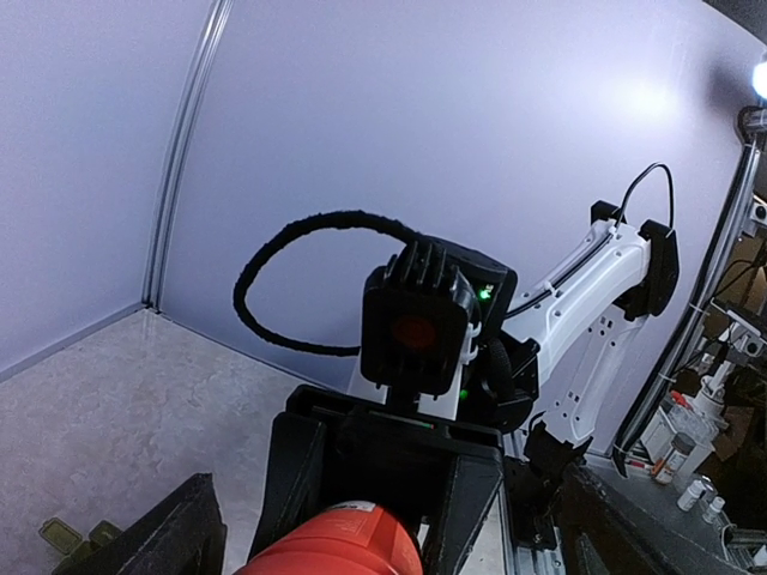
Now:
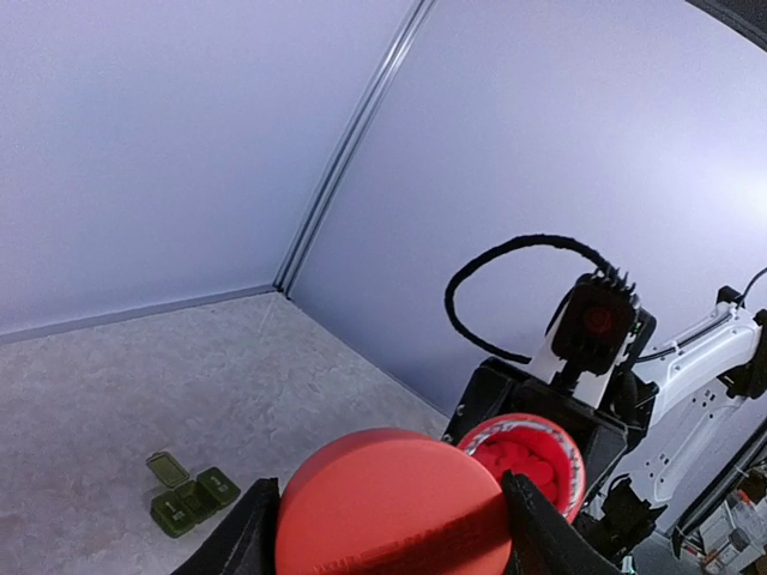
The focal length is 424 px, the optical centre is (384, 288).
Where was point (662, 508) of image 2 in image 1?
[587, 442]
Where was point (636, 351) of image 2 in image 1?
[492, 305]
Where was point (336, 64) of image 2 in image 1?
[147, 57]
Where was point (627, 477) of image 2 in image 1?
[541, 418]
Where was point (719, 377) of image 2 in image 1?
[613, 303]
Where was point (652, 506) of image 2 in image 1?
[575, 445]
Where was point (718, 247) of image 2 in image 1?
[590, 158]
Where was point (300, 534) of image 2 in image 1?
moved
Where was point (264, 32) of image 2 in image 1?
[58, 46]
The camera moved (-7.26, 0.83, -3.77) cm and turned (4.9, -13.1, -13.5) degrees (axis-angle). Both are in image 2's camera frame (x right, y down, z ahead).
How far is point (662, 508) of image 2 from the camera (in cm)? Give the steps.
In image 1: (587, 442)
Lens distortion: too large to triangulate
Estimated depth ≈ 44.3 cm
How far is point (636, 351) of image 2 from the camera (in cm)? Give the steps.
In image 1: (492, 305)
Lens distortion: too large to triangulate
Estimated depth ≈ 28.8 cm
